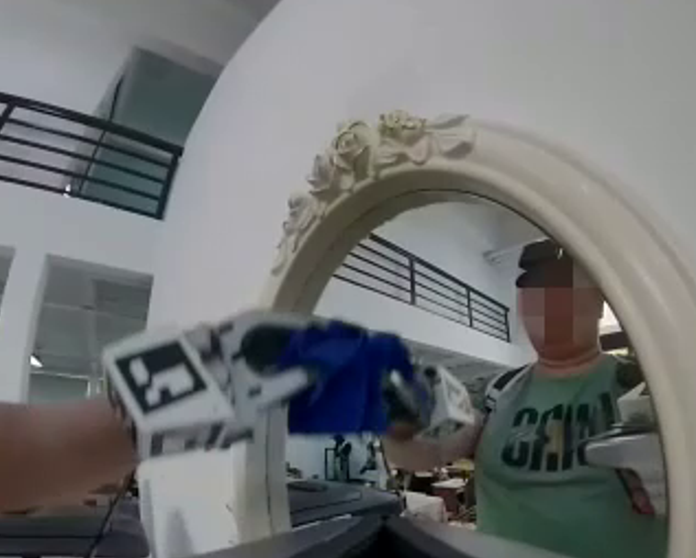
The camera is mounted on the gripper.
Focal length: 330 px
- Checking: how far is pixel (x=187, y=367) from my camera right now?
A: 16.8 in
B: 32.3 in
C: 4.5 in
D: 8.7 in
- D: 8.7 in
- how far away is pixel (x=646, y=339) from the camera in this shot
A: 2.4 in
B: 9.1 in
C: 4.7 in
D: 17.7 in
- C: 4.7 in
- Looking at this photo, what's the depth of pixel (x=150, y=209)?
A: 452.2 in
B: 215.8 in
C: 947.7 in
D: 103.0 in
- D: 103.0 in
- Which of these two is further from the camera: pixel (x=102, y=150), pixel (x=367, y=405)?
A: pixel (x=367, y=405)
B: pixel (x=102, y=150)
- B: pixel (x=102, y=150)
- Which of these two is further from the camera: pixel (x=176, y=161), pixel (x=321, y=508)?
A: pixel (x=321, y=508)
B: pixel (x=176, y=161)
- B: pixel (x=176, y=161)
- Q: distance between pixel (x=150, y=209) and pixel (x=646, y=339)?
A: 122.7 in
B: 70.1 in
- A: 122.7 in
